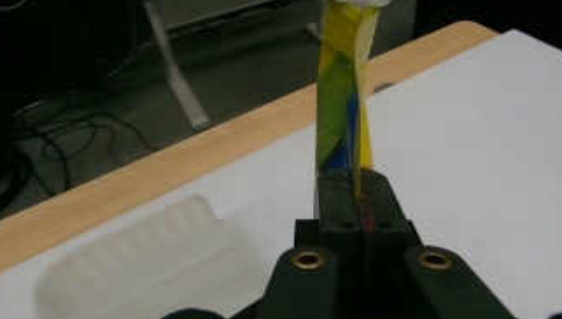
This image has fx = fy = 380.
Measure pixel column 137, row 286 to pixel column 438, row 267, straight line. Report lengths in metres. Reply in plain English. Close to 0.301 meters.
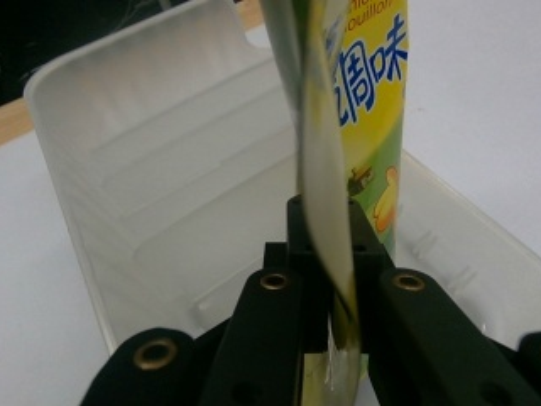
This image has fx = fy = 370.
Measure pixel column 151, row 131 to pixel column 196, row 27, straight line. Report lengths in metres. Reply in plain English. Close to 0.071 meters.
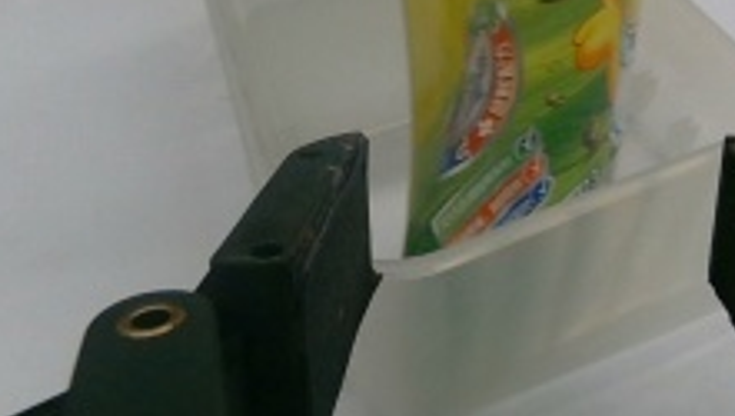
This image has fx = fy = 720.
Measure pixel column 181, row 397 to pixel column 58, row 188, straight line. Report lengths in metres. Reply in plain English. Close to 0.222 meters.
